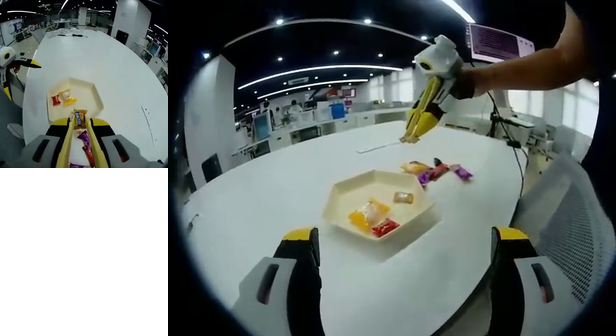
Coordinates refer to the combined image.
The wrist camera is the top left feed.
The yellow-orange candy near (x=68, y=98) lies at roughly 27 cm from the camera.
The red candy near (x=55, y=100) lies at roughly 26 cm from the camera.
The brown candy near (x=80, y=119) lies at roughly 12 cm from the camera.
The cream hexagonal tray near (x=89, y=92) lies at roughly 32 cm from the camera.
The point at (x=137, y=118) lies at roughly 26 cm from the camera.
The point at (x=37, y=98) lies at roughly 28 cm from the camera.
In terms of distance to the camera, between the point at (x=98, y=72) and the point at (x=111, y=30) the larger belongs to the point at (x=111, y=30).
The cream hexagonal tray near (x=89, y=92) lies at a distance from the point at (x=137, y=118) of about 28 cm.
